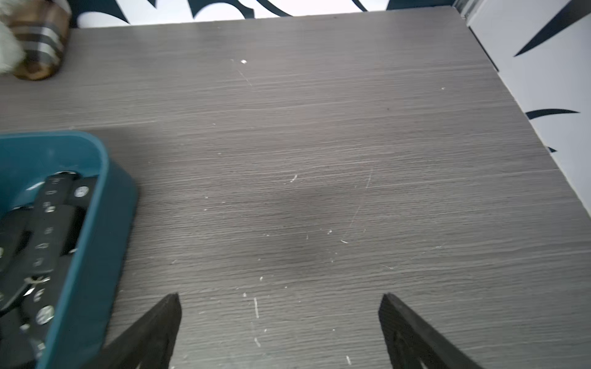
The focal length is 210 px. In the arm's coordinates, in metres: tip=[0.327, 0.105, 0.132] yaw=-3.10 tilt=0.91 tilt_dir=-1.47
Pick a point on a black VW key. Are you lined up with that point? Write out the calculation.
Black VW key: at (52, 241)
Spot straight below the gripper: (296, 297)
Offset right in the picture ≈ -0.243 m
Offset up in the picture ≈ 0.043 m
Picture right, in the arm's axes = (cos(yaw), sin(yaw)) = (cos(-3.10), sin(-3.10)) = (-0.999, -0.042)
Picture up, in the arm's axes = (-sin(yaw), cos(yaw)) = (0.042, -0.999)
Move = offset right * picture right + offset up * picture up = -0.243 * (-0.999, -0.042) + 0.043 * (0.042, -0.999) = (0.245, -0.033) m
Goal = tip + move = (0.327, 0.105) + (0.245, -0.033) = (0.572, 0.072) m
Length of the move = sqrt(0.245^2 + (-0.033)^2) = 0.247 m
Lined up (within 0.02 m)? 0.247 >= 0.02, so no
